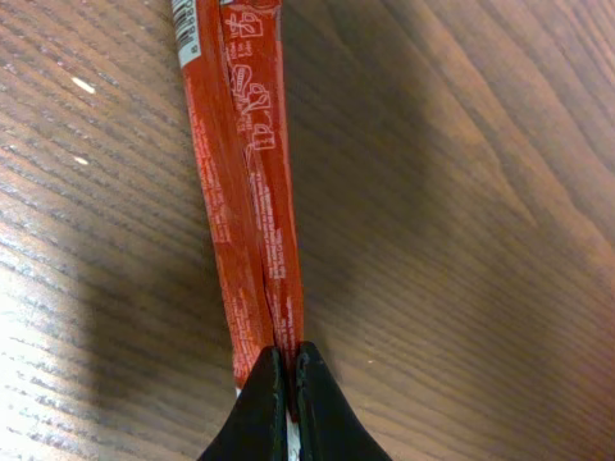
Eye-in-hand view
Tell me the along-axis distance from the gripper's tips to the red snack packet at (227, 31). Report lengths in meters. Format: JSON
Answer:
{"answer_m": 0.042}
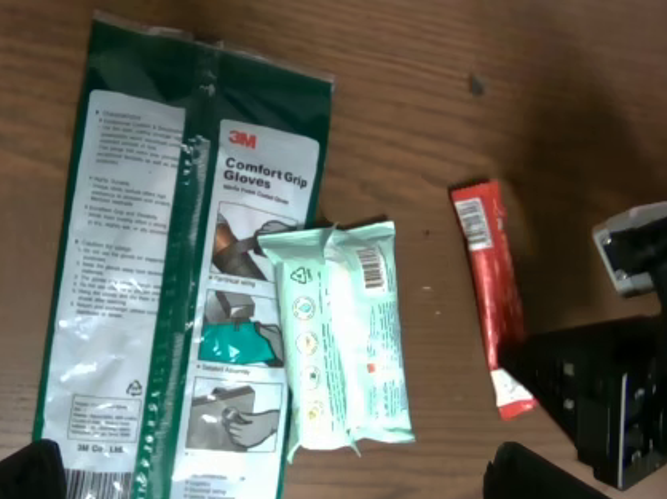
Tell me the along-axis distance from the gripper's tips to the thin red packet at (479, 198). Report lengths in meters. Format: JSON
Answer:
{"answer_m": 0.256}
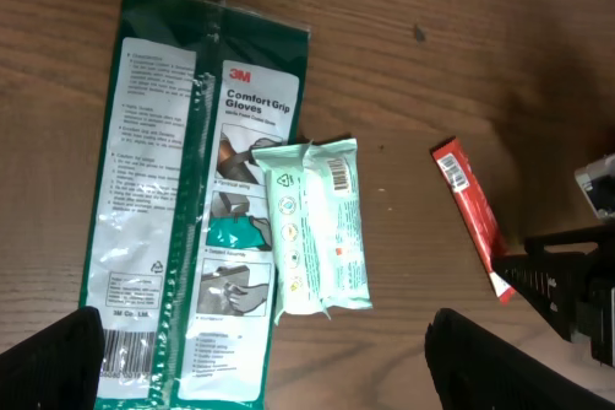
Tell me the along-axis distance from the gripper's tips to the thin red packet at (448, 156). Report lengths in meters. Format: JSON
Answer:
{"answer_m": 0.252}
